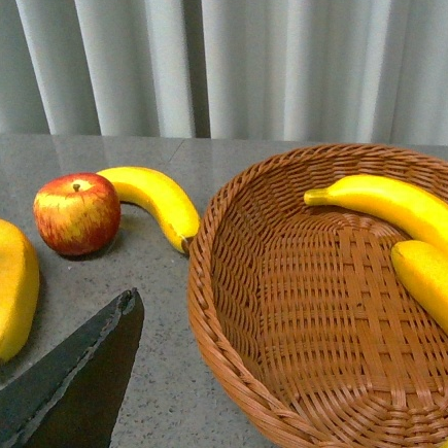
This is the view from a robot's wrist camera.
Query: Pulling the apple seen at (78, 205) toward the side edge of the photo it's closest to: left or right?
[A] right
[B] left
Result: B
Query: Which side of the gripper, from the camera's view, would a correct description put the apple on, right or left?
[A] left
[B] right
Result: A
